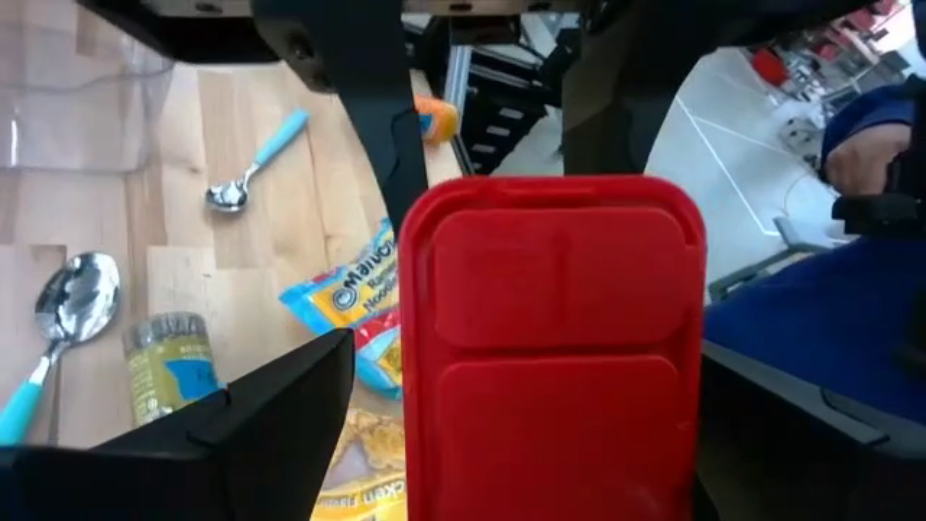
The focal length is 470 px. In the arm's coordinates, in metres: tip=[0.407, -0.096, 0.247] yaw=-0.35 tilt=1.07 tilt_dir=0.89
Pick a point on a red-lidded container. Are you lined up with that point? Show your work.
Red-lidded container: at (551, 265)
Where the gripper would land, going straight down: (510, 346)
Error right in the picture ≈ -0.019 m (as if seen from straight overhead; perspective puts the point's pixel right of the landing spot)
Error up in the picture ≈ -0.008 m (as if seen from straight overhead; perspective puts the point's pixel above the landing spot)
Picture right, in the arm's axes = (cos(yaw), sin(yaw)) = (cos(-0.35), sin(-0.35)) = (0.939, -0.343)
Picture up, in the arm's axes = (-sin(yaw), cos(yaw)) = (0.343, 0.939)
Move = error right × picture right + error up × picture up = -0.019 × (0.939, -0.343) + (-0.008) × (0.343, 0.939) = (-0.021, -0.001) m
Goal = tip + move = (0.407, -0.096) + (-0.021, -0.001) = (0.386, -0.097) m
Length of the move = √((-0.021)² + (-0.001)²) = 0.021 m
Lined up (within 0.02 m)? 0.021 ≥ 0.02, so no
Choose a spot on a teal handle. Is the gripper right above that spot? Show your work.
Teal handle: at (297, 120)
Where the gripper would land, going straight down: (510, 346)
Error right in the picture ≈ -0.059 m
Error up in the picture ≈ 0.335 m
Picture right, in the arm's axes = (cos(yaw), sin(yaw)) = (cos(-0.35), sin(-0.35)) = (0.939, -0.343)
Picture up, in the arm's axes = (-sin(yaw), cos(yaw)) = (0.343, 0.939)
Move = error right × picture right + error up × picture up = -0.059 × (0.939, -0.343) + 0.335 × (0.343, 0.939) = (0.060, 0.335) m
Goal = tip + move = (0.407, -0.096) + (0.060, 0.335) = (0.467, 0.239) m
Length of the move = √(0.060² + 0.335²) = 0.340 m
Lined up (within 0.02 m)? 0.340 ≥ 0.02, so no
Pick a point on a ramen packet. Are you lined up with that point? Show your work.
Ramen packet: at (362, 497)
Where the gripper would land, going straight down: (510, 346)
Error right in the picture ≈ 0.047 m (as if seen from straight overhead; perspective puts the point's pixel left of the landing spot)
Error up in the picture ≈ 0.006 m (as if seen from straight overhead; perspective puts the point's pixel below the landing spot)
Picture right, in the arm's axes = (cos(yaw), sin(yaw)) = (cos(-0.35), sin(-0.35)) = (0.939, -0.343)
Picture up, in the arm's axes = (-sin(yaw), cos(yaw)) = (0.343, 0.939)
Move = error right × picture right + error up × picture up = 0.047 × (0.939, -0.343) + 0.006 × (0.343, 0.939) = (0.046, -0.010) m
Goal = tip + move = (0.407, -0.096) + (0.046, -0.010) = (0.453, -0.106) m
Length of the move = √(0.046² + (-0.010)²) = 0.047 m
Lined up (within 0.02 m)? 0.047 ≥ 0.02, so no
